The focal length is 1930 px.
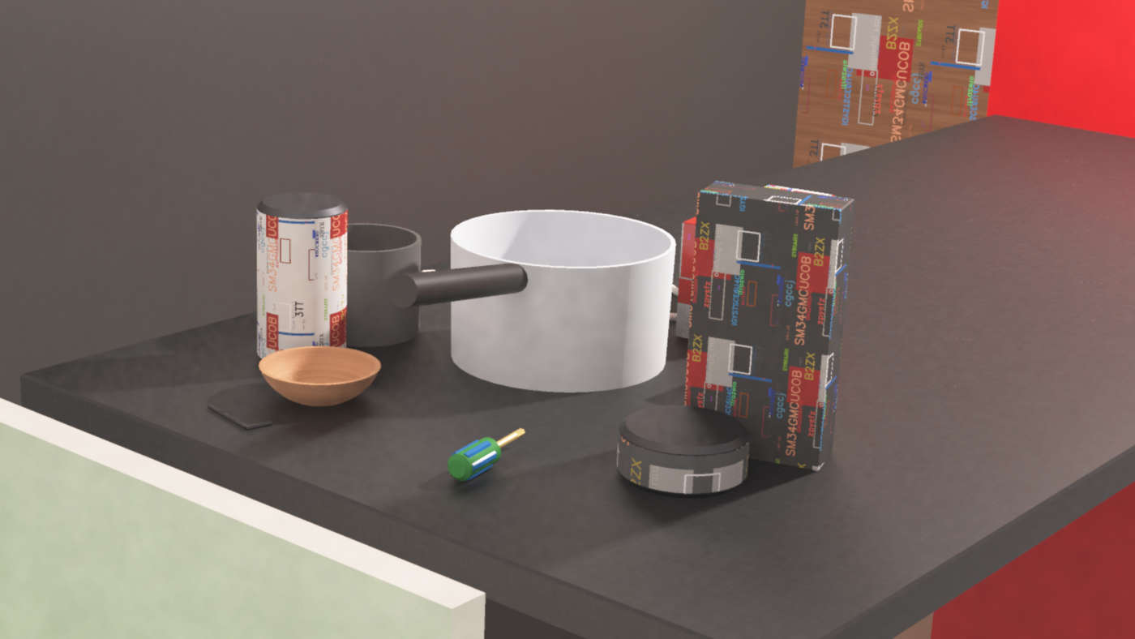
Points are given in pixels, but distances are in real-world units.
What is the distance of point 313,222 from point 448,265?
0.34 meters

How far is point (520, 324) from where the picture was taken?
1395mm

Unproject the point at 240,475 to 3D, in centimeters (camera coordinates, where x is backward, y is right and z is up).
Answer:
(-125.9, -21.4, -10.2)

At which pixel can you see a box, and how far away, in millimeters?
[770,315], 1259 millimeters

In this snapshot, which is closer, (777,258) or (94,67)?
(777,258)

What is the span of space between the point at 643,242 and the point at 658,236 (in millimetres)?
22

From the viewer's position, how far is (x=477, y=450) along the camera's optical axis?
1.24 metres

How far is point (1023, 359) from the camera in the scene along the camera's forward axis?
1.53 metres

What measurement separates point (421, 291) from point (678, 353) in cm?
32.8

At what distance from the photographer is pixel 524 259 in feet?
5.05

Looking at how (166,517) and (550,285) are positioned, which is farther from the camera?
(550,285)

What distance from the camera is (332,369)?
4.594 ft

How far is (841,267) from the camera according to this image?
1.25 metres

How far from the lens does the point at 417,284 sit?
1230 mm

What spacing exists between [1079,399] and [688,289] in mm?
312

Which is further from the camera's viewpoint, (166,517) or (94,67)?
(94,67)

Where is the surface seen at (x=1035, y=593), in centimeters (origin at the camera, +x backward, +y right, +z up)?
(-264.2, 64.2, -37.7)

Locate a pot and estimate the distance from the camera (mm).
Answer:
(553, 304), 1384 mm

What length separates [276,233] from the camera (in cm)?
139.4
